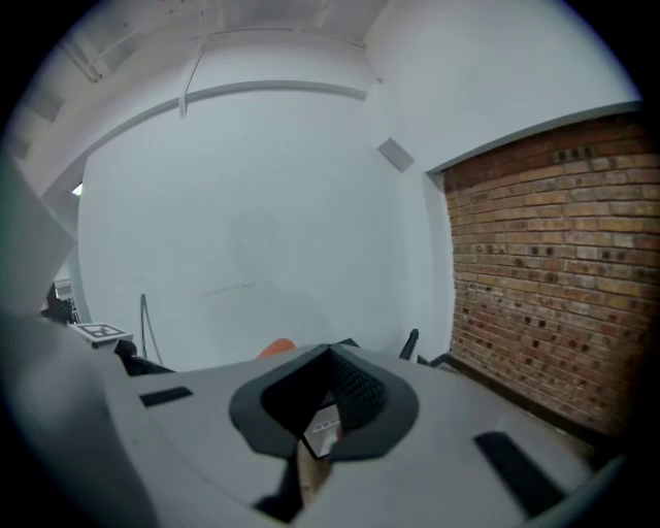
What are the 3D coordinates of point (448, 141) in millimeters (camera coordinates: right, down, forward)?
(609, -642, 569)

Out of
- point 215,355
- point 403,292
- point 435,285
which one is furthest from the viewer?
point 403,292

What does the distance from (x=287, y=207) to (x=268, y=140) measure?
39.2 cm

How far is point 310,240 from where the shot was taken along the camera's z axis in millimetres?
750

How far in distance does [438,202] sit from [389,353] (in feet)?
3.40

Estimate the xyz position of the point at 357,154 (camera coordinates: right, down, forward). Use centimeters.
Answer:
(15.3, -65.0, 79.5)

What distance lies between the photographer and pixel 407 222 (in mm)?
921

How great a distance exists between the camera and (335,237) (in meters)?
0.79

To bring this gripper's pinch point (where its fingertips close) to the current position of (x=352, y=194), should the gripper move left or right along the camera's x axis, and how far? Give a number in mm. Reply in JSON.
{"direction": "right", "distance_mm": 121}

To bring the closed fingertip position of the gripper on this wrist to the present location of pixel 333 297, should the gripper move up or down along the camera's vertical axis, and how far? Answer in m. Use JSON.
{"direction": "down", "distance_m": 0.119}

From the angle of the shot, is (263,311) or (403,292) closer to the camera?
(263,311)

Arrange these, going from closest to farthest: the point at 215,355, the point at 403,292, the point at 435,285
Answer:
the point at 215,355, the point at 435,285, the point at 403,292

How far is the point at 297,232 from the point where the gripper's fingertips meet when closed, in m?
0.67

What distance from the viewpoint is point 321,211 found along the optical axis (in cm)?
75.6

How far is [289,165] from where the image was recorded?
2.274ft

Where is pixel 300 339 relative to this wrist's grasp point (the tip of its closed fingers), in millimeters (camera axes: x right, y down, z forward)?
(-153, 341, 654)

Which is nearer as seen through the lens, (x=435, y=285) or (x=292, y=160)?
(x=292, y=160)

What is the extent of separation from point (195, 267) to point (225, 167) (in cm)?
50.4

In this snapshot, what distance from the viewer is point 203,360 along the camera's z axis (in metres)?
0.61

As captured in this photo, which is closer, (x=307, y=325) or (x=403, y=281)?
(x=307, y=325)

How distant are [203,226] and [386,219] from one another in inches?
37.96

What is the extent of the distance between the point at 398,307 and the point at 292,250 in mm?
741

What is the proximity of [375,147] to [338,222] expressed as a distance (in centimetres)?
57.3

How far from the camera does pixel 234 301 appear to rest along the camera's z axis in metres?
0.66

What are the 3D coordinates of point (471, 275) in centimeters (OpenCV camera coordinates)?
(83.5, 6.6, 73.9)

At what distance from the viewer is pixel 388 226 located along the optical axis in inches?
34.57

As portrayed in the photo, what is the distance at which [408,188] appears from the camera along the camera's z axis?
857mm
